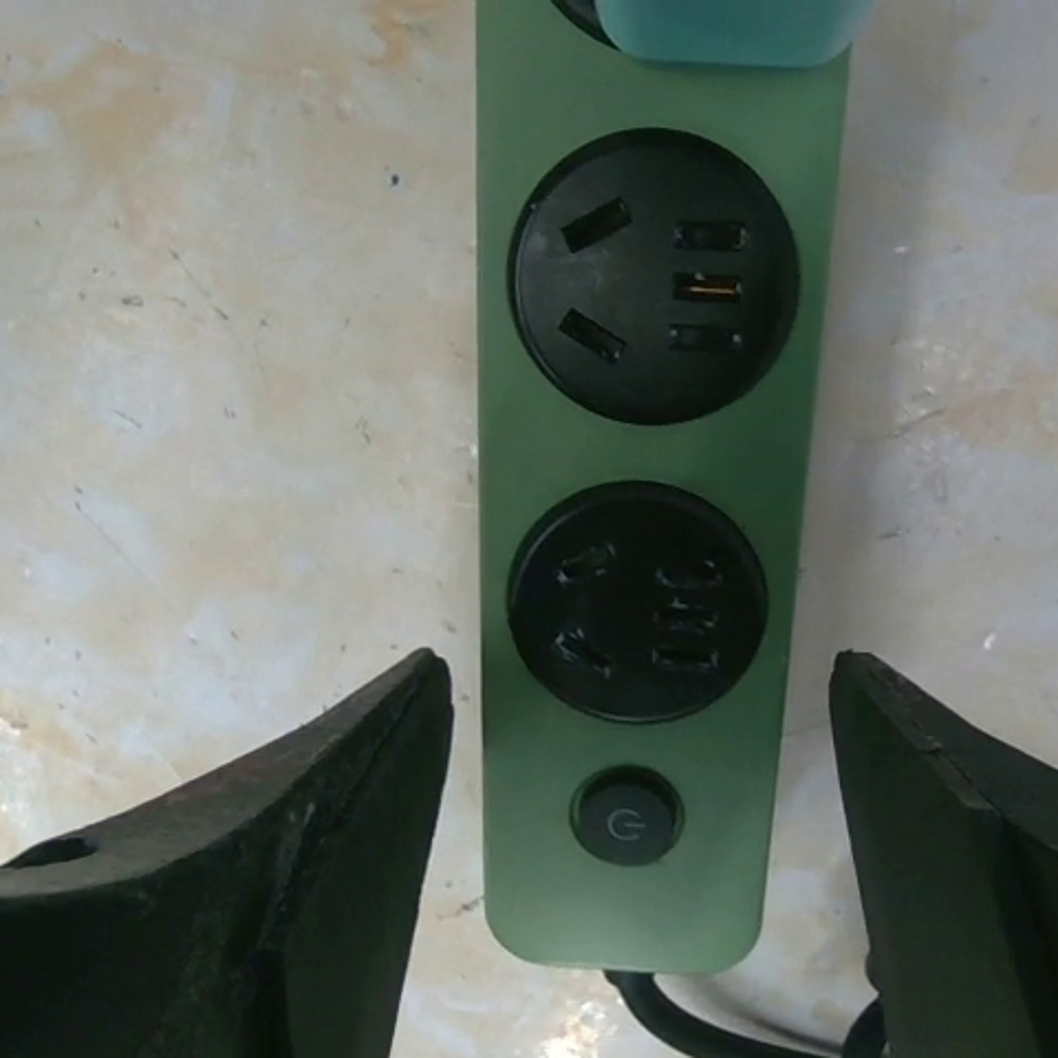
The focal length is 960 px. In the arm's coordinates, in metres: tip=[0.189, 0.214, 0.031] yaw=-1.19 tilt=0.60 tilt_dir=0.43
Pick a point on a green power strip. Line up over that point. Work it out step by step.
Green power strip: at (655, 554)
Spot straight below the gripper: (647, 666)
Error right in the picture ~ 0.002 m
Error up in the picture ~ 0.023 m
Picture right, in the arm's axes = (cos(yaw), sin(yaw)) = (cos(-1.19), sin(-1.19)) = (0.372, -0.928)
Picture up, in the arm's axes = (-sin(yaw), cos(yaw)) = (0.928, 0.372)
Move = error right * picture right + error up * picture up = 0.002 * (0.372, -0.928) + 0.023 * (0.928, 0.372) = (0.022, 0.007) m
New position = tip + move = (0.189, 0.214) + (0.022, 0.007) = (0.211, 0.221) m
Length of the move = sqrt(0.022**2 + 0.007**2) = 0.023 m
Lined up before the move (within 0.02 m)? 0.023 >= 0.02, so no
